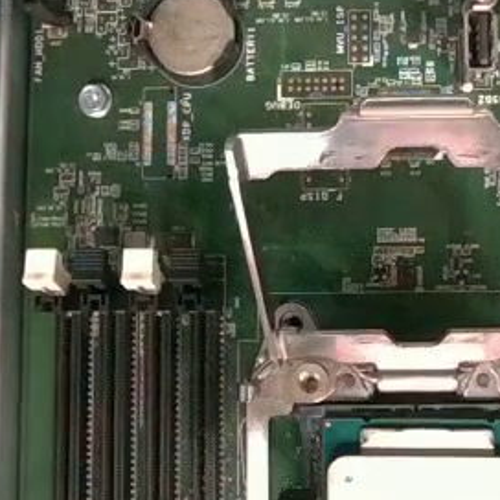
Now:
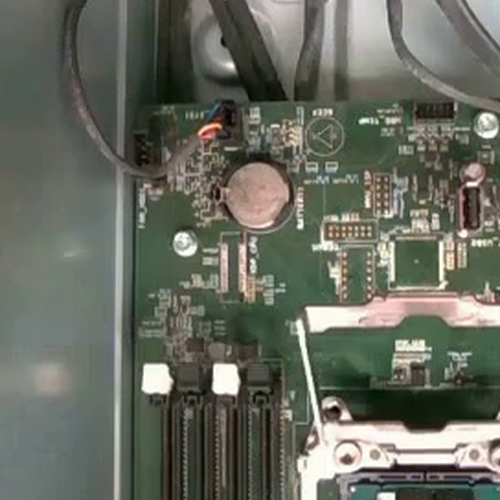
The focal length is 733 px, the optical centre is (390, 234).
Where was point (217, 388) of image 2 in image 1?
[128, 281]
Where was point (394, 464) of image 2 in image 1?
[374, 392]
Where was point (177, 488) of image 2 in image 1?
[77, 427]
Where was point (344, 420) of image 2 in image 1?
[306, 330]
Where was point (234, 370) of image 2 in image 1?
[151, 255]
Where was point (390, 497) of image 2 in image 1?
[377, 434]
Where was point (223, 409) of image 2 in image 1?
[139, 314]
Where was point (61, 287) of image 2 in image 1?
out of view
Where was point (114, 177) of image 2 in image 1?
out of view
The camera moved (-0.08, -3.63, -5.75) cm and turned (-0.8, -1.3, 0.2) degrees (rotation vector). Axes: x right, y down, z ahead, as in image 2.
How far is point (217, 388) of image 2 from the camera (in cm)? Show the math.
In image 1: (128, 281)
Lens distortion: small
Without the rotation = (128, 281) rotated by (0.8, 1.3, -0.2) degrees = (147, 271)
Parallax in y = 271 − 388 = -117 px
Pixels from centre = 271 − 234 = 37 px
Depth = (focal length × move down − pixels from centre × move ahead) / parallax = (733 × (-3.63) − 37 × (-5.75)) / (-117) = (-2660.79 − (-212.75)) / (-117) = -2448.04 / (-117) = 20.9 cm
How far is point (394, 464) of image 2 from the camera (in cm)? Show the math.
In image 1: (374, 392)
Lens distortion: small
Without the rotation = (374, 392) rotated by (0.8, 1.3, -0.2) degrees = (391, 381)
Parallax in y = 381 − 464 = -83 px
Pixels from centre = 381 − 234 = 147 px
Depth = (focal length × move down − pixels from centre × move ahead) / parallax = (733 × (-3.63) − 147 × (-5.75)) / (-83) = (-2660.79 − (-845.25)) / (-83) = -1815.54 / (-83) = 21.9 cm
